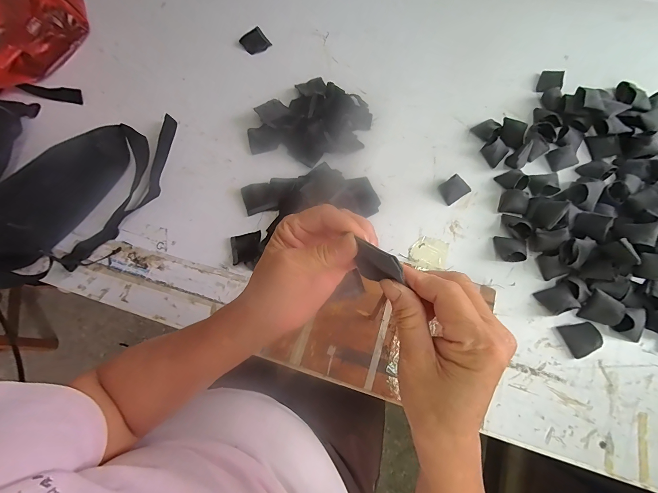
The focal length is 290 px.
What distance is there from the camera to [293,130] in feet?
1.650

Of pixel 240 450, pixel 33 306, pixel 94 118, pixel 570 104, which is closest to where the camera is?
pixel 240 450

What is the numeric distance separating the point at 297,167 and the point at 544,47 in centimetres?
54.4

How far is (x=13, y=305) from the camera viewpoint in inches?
48.45

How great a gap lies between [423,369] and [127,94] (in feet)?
2.311

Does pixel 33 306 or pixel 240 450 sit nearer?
pixel 240 450

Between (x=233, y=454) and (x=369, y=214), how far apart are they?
0.348 metres

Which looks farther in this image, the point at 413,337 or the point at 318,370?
the point at 318,370

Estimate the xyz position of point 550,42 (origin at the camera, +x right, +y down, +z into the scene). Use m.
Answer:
(0.435, -0.400, 0.572)

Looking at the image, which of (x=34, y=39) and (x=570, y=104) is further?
(x=34, y=39)

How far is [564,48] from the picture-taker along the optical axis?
22.27 inches

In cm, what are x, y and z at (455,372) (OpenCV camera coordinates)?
(6.9, 6.8, 15.8)

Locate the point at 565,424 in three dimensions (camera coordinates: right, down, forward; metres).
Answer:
(0.296, 0.222, 0.365)

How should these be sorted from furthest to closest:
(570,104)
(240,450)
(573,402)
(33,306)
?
1. (33,306)
2. (570,104)
3. (573,402)
4. (240,450)

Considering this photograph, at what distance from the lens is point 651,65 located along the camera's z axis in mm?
541

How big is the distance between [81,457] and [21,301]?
5.020ft

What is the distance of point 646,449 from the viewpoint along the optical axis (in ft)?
1.161

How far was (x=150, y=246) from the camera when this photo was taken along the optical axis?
0.471 meters

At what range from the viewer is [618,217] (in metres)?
0.429

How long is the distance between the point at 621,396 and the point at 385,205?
0.395m

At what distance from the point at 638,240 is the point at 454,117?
31.8 cm

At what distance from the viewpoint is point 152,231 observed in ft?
1.558

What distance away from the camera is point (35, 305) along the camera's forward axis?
128.4 centimetres
